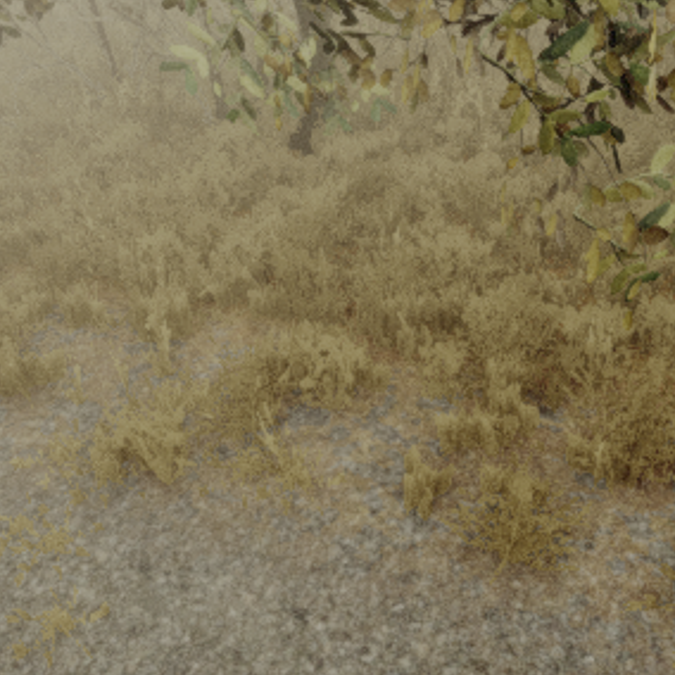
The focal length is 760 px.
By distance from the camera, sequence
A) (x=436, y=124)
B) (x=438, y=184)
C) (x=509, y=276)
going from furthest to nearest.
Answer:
(x=436, y=124), (x=438, y=184), (x=509, y=276)

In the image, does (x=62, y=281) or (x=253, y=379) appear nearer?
(x=253, y=379)

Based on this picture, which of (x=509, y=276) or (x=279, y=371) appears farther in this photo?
(x=509, y=276)

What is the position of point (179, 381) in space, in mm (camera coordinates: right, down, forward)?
(-1149, 341, 5554)

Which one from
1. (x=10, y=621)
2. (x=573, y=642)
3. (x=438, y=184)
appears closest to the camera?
(x=573, y=642)

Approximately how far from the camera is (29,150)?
391 inches

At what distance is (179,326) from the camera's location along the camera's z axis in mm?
6244

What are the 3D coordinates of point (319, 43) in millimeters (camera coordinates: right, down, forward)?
(-183, -3094, 8420)

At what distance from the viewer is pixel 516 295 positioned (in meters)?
5.19

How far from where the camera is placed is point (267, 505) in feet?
15.4

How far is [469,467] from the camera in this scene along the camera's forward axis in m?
4.80

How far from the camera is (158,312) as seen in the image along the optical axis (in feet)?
19.8

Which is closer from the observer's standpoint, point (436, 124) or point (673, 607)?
point (673, 607)

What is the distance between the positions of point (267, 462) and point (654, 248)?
3882 mm

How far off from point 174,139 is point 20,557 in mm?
6101

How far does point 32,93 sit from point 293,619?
9276 mm

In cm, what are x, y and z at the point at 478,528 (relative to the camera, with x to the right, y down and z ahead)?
(78, 106, 409)

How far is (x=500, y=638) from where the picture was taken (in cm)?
383

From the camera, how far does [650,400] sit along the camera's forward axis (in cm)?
435

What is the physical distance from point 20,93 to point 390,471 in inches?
320

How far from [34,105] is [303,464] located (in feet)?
23.4

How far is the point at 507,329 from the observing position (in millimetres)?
5296

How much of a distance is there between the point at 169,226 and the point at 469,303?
10.2 feet
